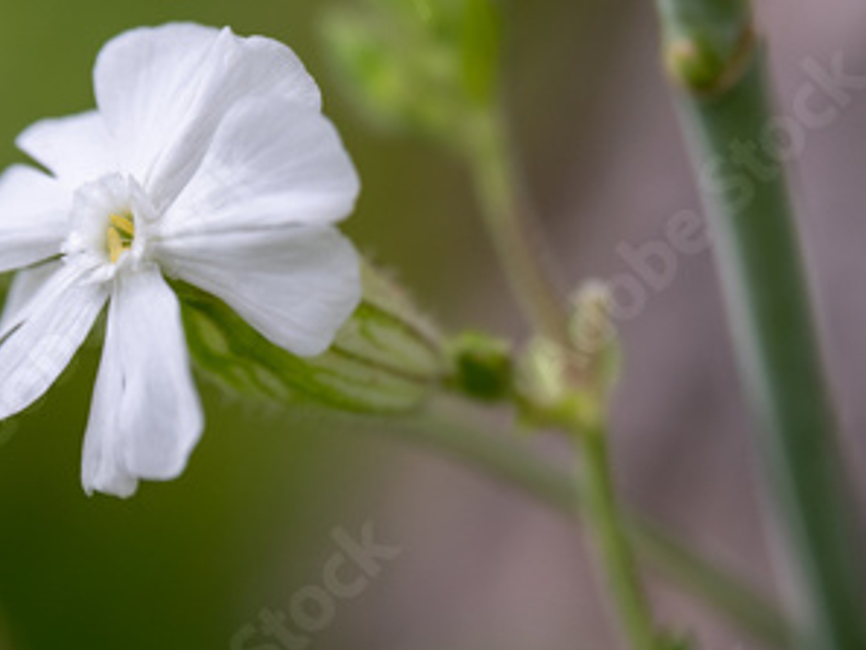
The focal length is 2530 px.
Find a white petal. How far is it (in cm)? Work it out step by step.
Pixel: (141, 392)
Edges: (129, 494), (153, 272)
Apparent size = √((153 - 129)² + (494 - 272)²) = 223 px
Actual size ≈ 1.2 cm
Depth = focal length × actual size / apparent size = 2530 × 1.2 / 223 = 13.6 cm
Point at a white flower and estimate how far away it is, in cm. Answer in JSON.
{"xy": [147, 222], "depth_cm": 14.1}
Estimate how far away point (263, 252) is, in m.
0.137
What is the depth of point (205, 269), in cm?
14.0
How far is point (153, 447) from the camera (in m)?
0.133
